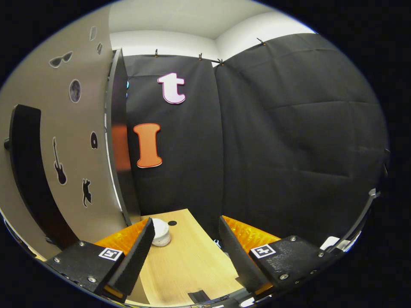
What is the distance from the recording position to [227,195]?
19.69 inches

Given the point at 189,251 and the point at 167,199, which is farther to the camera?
the point at 167,199

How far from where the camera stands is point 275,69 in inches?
11.09

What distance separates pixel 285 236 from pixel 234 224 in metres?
0.349

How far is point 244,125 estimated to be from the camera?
42.1cm

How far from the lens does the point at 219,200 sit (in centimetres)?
51.5

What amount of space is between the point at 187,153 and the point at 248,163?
0.653 feet

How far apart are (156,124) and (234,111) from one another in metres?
0.264

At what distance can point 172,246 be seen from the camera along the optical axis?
0.239m

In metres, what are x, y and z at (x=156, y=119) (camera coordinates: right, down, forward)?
(-0.142, -0.117, 0.375)

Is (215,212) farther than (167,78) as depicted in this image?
Yes

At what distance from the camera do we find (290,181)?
30.4cm

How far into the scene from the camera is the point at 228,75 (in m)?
0.448

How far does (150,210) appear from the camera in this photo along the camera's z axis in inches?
15.36

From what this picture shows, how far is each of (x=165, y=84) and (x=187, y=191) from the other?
16.03 inches

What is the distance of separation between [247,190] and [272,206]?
110 mm

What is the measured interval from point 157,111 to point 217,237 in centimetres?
59.5

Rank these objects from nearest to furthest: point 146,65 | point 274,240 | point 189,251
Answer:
point 274,240
point 189,251
point 146,65

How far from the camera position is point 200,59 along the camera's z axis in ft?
1.415

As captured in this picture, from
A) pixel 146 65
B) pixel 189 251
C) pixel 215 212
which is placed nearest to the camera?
pixel 189 251

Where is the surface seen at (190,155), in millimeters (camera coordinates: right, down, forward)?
(-47, 5, 438)

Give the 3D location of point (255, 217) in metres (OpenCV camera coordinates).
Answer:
(0.173, 0.235, 0.390)
